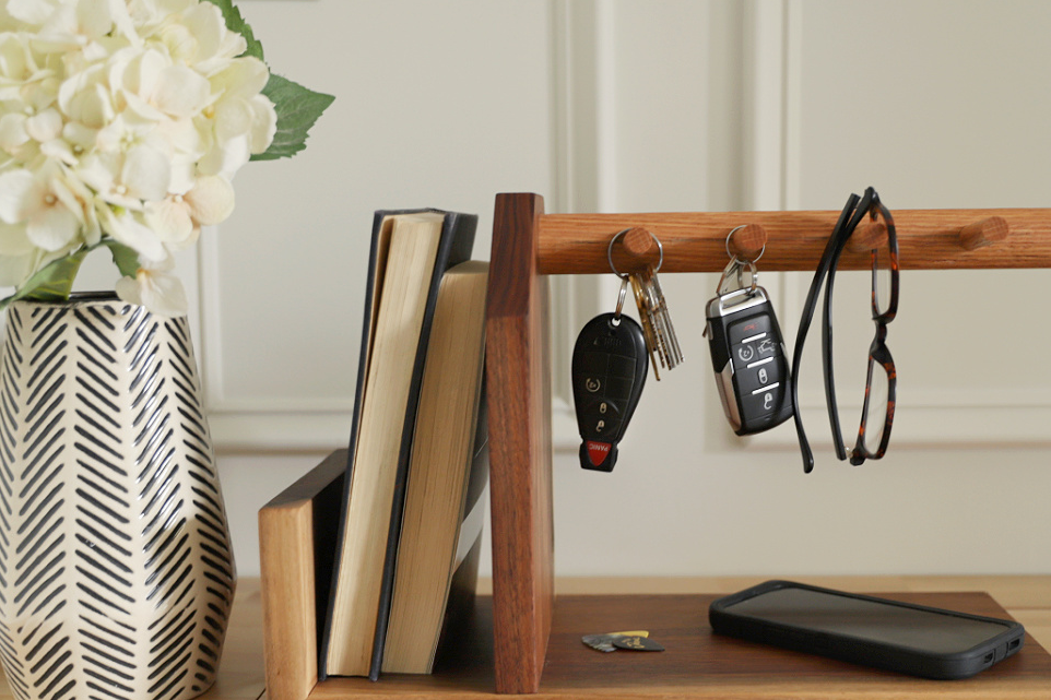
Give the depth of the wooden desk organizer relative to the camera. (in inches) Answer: 24.8 in
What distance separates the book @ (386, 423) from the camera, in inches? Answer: 25.5 in
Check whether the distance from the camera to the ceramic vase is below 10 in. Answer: no
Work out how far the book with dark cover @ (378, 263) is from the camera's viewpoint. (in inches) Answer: 25.4 in
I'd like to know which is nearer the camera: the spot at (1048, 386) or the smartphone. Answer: the smartphone
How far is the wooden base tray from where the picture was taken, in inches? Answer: 24.8 in
